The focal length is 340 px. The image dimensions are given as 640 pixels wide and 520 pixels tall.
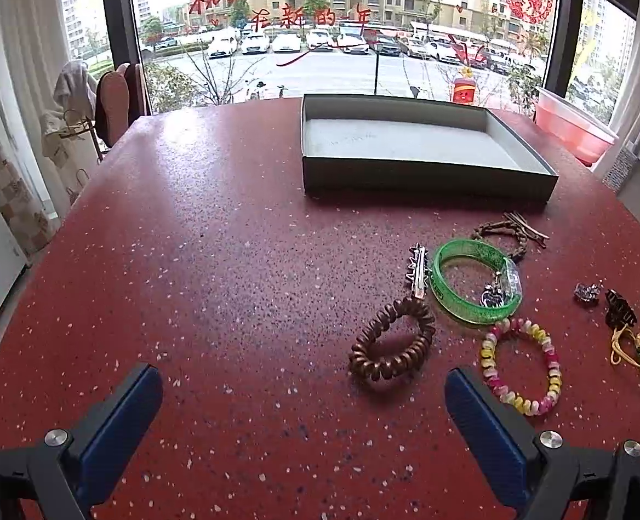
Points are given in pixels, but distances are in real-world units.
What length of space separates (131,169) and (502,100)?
56.56 inches

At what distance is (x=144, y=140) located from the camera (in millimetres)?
430

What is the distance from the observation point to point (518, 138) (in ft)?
1.269

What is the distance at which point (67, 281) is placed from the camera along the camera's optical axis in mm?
233

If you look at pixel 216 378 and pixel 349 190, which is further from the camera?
pixel 349 190

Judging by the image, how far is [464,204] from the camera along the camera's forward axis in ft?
1.044

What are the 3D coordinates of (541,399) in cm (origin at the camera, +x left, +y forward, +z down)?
(-14.1, 16.7, 8.6)

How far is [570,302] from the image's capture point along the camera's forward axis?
0.228m

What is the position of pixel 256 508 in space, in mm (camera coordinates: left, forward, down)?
(29, 132, 122)

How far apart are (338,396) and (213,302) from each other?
107mm

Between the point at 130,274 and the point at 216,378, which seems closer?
the point at 216,378

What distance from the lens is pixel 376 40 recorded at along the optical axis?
1.040 meters

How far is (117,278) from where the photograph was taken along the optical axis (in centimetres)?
23.7

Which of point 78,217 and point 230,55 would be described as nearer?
point 78,217

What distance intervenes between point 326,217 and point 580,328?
238 millimetres

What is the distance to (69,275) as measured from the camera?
238 millimetres

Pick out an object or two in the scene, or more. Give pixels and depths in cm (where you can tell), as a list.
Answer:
- red table (216, 278): 24.1 cm
- brown bead bracelet (392, 341)
- green bangle (476, 281)
- flower (630, 349)
- grey tray (424, 169): 30.7 cm
- chair (118, 106): 78.8 cm

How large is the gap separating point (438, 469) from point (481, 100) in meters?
1.449
